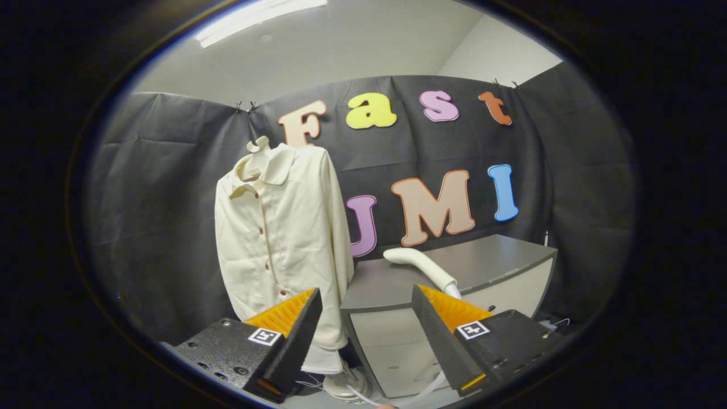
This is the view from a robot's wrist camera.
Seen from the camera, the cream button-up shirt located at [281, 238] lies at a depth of 37 centimeters.
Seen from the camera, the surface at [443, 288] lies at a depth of 29 centimeters.
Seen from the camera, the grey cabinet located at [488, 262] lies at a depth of 36 centimeters.
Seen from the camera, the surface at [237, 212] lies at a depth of 40 centimeters.
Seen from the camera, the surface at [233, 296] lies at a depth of 37 centimeters.
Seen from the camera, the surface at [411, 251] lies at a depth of 45 centimeters.
